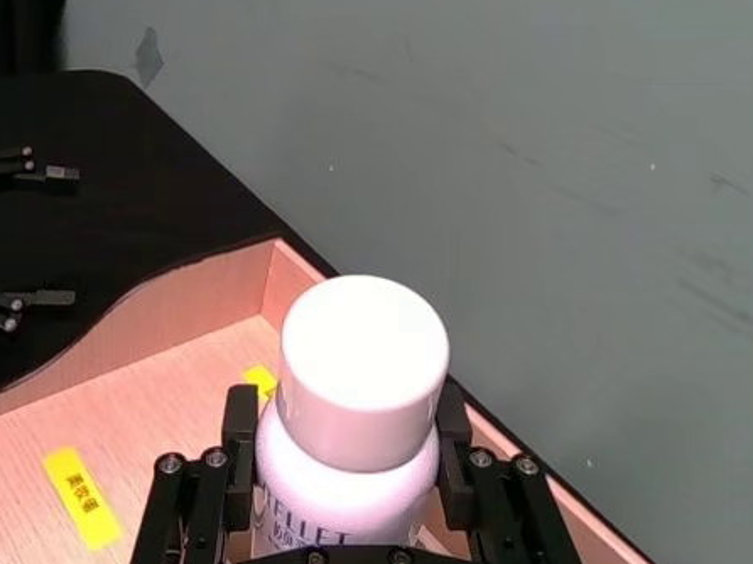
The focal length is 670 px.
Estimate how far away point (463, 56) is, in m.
0.445
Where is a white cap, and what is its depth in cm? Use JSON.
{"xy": [363, 345], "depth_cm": 13.3}
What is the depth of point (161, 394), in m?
0.330
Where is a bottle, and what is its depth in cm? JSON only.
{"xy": [345, 429], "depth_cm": 12.6}
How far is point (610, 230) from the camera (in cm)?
38.8
